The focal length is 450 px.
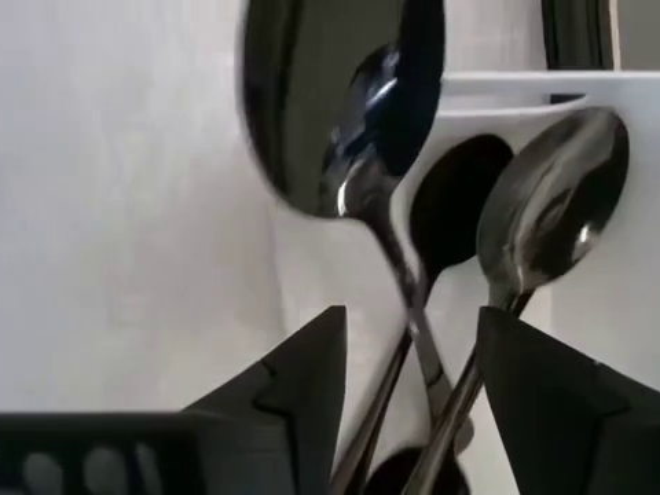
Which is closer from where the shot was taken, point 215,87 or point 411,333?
point 215,87

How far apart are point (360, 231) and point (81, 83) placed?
0.349 ft

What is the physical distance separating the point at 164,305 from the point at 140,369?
0.023 meters

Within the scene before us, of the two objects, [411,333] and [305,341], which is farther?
[411,333]

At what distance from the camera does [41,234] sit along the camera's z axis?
0.499ft

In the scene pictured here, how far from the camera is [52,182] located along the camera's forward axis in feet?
0.498

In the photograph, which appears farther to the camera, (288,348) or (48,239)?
(48,239)

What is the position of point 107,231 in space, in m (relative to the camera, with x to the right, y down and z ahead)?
(-0.074, -0.005, 0.157)

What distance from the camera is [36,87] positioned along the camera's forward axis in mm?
149

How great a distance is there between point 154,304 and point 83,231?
33 millimetres

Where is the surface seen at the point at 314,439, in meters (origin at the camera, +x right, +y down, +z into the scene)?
(-0.002, 0.032, 0.075)

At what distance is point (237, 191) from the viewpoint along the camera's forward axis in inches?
6.52

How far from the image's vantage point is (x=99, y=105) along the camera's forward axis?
0.503 feet

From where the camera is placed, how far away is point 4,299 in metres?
0.151

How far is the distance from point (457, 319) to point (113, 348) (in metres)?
0.133

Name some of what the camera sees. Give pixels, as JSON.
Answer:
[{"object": "dark spoon", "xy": [387, 219]}]

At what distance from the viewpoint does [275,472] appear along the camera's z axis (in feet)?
0.185

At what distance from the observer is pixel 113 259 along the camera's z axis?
0.517ft
